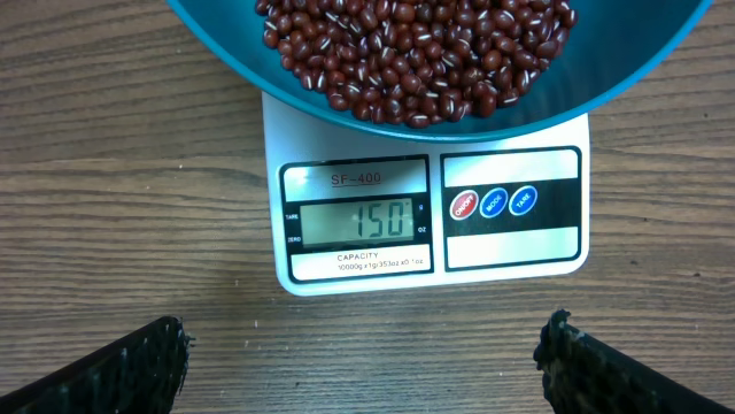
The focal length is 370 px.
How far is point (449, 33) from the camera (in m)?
0.134
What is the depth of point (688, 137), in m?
0.203
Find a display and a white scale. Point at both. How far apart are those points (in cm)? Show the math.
Display: pixel (371, 222), depth ≈ 17.5 cm
White scale: pixel (402, 213), depth ≈ 17.5 cm
Offset across the image ≈ 1.5 cm
Depth offset = 17.5 − 17.5 = 0.0 cm
Distance = √(offset across the image² + depth offset²) = √(1.5² + 0.0²) = 1.5 cm
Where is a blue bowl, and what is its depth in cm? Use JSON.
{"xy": [628, 32], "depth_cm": 11.3}
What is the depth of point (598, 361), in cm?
7.5
